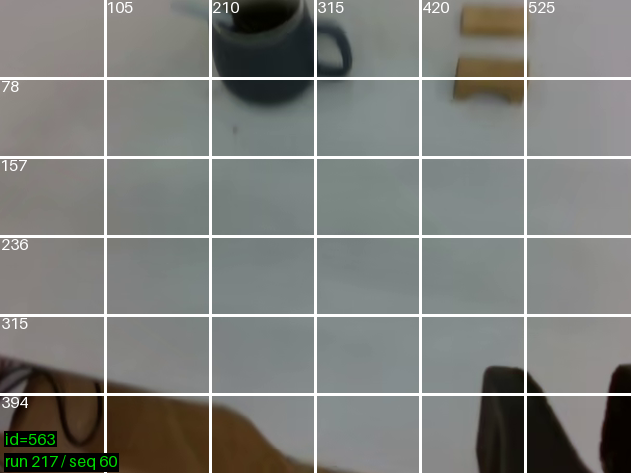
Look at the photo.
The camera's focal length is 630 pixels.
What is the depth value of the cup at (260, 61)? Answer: 52.4 cm
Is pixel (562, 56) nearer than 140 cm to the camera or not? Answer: yes
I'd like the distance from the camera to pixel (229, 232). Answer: 52.7 cm
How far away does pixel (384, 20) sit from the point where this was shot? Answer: 62.4 cm
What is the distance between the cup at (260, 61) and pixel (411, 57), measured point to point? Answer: 15.8 cm
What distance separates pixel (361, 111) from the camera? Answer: 57.6 cm
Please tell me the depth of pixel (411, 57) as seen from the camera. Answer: 60.1 cm
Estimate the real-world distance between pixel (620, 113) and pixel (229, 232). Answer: 35.5 cm
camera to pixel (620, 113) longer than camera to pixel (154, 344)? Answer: yes
